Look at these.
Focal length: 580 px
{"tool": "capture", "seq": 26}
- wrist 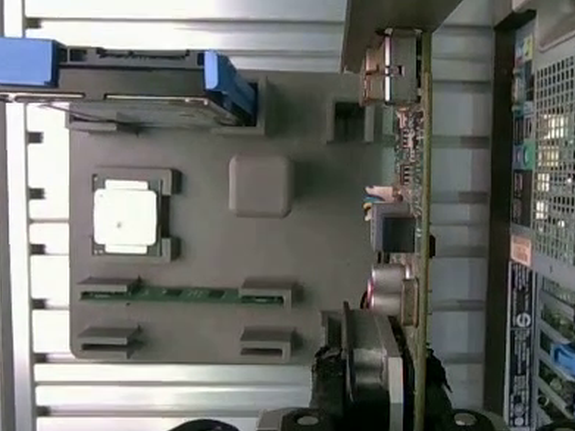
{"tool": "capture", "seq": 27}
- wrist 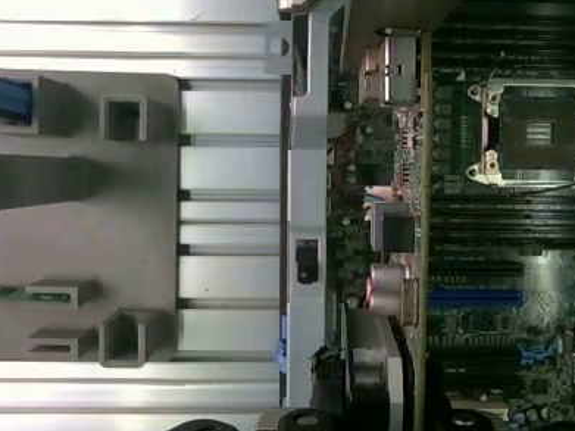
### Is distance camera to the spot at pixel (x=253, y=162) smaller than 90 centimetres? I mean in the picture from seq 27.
yes

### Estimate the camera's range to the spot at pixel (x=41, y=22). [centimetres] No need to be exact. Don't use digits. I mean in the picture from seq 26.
forty-two centimetres

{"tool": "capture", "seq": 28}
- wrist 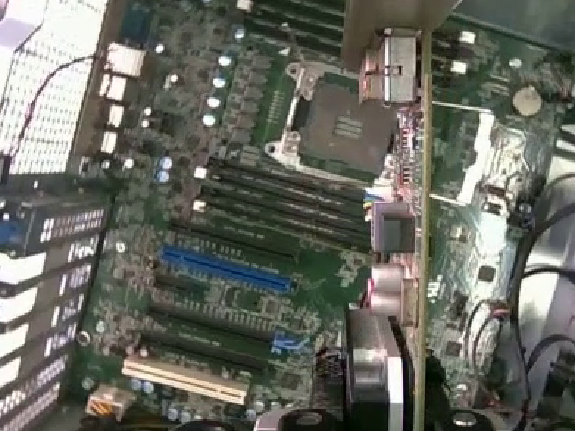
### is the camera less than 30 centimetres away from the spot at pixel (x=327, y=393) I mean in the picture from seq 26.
yes

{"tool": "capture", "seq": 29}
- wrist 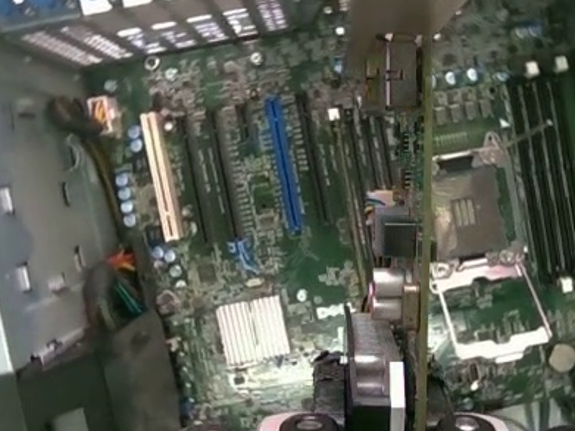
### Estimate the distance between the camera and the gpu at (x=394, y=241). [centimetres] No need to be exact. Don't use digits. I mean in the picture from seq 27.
fourteen centimetres

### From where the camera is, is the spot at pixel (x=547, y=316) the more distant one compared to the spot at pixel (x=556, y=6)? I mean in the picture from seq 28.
yes

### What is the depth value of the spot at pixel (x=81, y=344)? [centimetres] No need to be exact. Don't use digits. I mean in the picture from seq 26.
forty-one centimetres

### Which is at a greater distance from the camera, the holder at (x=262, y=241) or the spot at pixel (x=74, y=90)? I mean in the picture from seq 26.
the holder at (x=262, y=241)

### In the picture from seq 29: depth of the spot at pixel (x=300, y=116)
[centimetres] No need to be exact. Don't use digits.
thirty-nine centimetres

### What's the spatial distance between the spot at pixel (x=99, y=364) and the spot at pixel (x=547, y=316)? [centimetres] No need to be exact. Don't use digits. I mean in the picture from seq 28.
thirty-two centimetres

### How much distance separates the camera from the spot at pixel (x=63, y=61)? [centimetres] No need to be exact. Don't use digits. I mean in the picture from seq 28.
thirty-three centimetres

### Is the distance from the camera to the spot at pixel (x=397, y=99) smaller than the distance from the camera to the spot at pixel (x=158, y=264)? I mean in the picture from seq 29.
yes

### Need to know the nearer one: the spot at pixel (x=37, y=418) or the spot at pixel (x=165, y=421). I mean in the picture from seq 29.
the spot at pixel (x=37, y=418)

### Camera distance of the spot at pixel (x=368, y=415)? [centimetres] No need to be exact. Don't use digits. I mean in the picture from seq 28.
twelve centimetres

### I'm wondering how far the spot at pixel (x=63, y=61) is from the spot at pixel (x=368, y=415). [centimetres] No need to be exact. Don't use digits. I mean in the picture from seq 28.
twenty-eight centimetres

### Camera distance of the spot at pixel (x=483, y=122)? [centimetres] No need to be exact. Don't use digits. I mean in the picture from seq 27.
thirty-nine centimetres

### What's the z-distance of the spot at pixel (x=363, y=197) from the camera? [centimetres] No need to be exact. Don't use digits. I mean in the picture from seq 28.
forty centimetres

